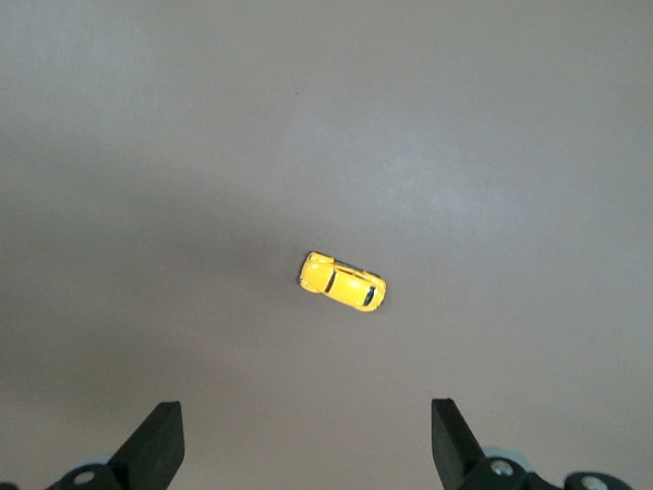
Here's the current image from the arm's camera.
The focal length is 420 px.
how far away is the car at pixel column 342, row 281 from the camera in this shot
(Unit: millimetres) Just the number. 486
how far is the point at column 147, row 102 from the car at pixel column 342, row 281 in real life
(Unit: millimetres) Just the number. 318
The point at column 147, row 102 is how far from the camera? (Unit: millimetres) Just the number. 513
